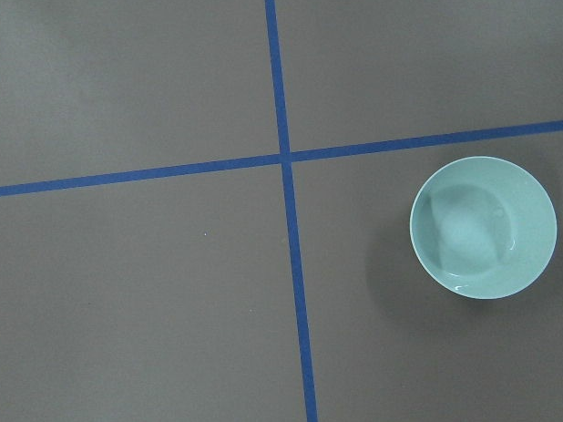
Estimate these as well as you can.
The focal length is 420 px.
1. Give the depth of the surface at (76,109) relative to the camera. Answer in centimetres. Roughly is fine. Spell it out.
forty-three centimetres
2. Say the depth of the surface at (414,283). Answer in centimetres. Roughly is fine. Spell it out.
forty centimetres
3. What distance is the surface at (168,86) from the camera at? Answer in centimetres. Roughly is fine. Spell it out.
forty-three centimetres
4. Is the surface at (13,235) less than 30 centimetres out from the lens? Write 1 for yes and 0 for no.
0
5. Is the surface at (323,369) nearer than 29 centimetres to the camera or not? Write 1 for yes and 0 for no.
0
